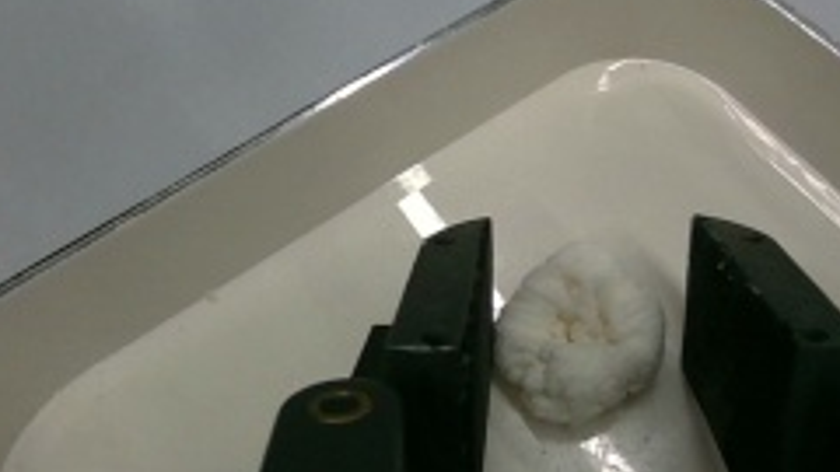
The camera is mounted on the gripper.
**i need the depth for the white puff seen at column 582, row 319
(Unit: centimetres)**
Looking through the camera, the white puff seen at column 582, row 319 is about 10.2 centimetres away.

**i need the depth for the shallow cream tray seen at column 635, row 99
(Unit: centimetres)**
Looking through the camera, the shallow cream tray seen at column 635, row 99 is about 13.5 centimetres away.

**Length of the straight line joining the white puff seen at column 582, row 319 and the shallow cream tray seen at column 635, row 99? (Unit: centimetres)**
The distance separating the white puff seen at column 582, row 319 and the shallow cream tray seen at column 635, row 99 is roughly 5.0 centimetres.

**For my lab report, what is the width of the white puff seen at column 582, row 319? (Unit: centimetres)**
The real width of the white puff seen at column 582, row 319 is roughly 2.1 centimetres.

